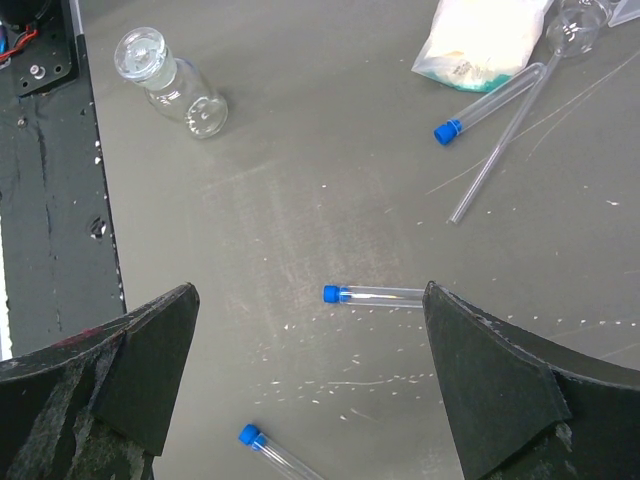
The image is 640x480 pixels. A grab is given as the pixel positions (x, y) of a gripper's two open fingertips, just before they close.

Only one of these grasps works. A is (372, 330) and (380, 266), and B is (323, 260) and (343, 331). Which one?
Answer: B

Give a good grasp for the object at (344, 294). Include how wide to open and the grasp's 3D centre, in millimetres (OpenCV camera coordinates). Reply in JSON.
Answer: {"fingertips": [[338, 271], [338, 318]], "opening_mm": 34, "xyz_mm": [14, 38, 286]}

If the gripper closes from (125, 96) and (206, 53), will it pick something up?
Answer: Yes

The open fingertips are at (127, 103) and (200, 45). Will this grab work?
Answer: Yes

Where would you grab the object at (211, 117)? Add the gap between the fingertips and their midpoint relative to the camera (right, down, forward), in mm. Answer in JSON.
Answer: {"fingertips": [[123, 82], [211, 76]], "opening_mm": 74, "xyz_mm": [-113, -120, 286]}

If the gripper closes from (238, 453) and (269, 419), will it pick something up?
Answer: Yes

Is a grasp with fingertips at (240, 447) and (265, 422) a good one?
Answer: Yes

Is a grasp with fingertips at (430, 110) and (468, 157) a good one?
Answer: Yes

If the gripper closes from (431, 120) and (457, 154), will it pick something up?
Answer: Yes

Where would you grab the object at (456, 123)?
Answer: [[434, 116], [464, 149]]

